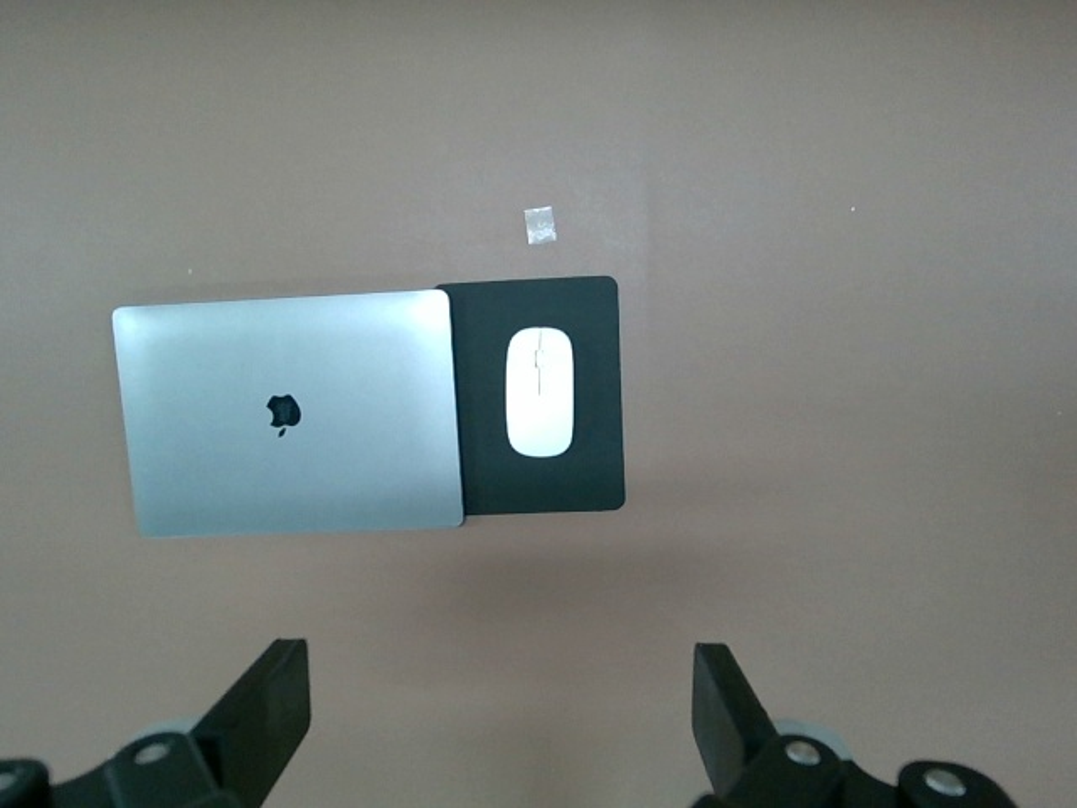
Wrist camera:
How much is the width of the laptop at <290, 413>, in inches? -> Best guess: 8.1 inches.
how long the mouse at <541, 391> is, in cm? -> I'd say 11.4 centimeters.
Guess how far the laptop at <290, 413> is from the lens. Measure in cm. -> Estimated at 57.2 centimeters.
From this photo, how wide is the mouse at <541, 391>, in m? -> Best guess: 0.059 meters.
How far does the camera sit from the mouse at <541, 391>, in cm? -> Looks like 57.3 centimeters.
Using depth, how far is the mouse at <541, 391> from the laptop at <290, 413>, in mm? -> Around 221 millimeters, point to point.
